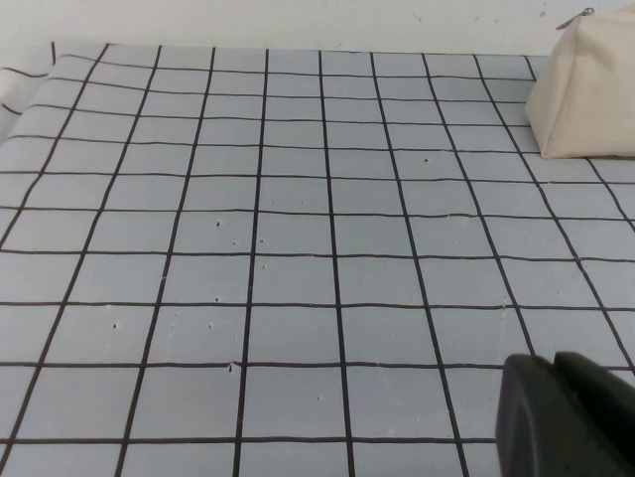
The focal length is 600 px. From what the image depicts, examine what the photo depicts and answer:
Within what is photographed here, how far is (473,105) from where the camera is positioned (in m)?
0.627

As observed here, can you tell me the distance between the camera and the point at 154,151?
1.757 feet

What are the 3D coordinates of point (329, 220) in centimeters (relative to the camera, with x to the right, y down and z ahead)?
(1.3, -2.1, 47.4)

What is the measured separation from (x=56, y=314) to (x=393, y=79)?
0.440m

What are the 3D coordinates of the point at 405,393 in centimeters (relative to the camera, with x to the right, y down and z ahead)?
(5.5, 8.7, 35.8)

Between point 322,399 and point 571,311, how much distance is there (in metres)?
0.189

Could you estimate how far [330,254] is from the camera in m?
0.444

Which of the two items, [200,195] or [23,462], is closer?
[23,462]

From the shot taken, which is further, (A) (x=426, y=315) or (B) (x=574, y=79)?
(B) (x=574, y=79)

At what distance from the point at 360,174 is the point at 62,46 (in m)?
0.404

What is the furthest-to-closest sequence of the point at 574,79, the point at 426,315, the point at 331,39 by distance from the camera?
the point at 331,39 > the point at 574,79 > the point at 426,315

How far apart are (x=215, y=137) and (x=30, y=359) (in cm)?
27.1

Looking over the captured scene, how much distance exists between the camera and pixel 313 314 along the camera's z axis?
0.399m

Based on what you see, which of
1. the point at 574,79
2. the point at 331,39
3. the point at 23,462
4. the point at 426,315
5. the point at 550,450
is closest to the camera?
the point at 550,450

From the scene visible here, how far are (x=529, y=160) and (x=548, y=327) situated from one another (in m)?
0.204

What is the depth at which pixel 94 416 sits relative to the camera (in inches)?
13.24

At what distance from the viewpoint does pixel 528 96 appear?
644 mm

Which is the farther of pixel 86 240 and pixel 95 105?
pixel 95 105

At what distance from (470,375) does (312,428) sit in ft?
0.347

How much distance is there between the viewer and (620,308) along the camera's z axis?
420mm

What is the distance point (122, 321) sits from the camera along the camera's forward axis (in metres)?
0.388

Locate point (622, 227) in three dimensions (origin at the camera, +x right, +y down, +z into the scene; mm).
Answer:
(249, -16, 487)

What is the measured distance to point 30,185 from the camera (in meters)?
0.490
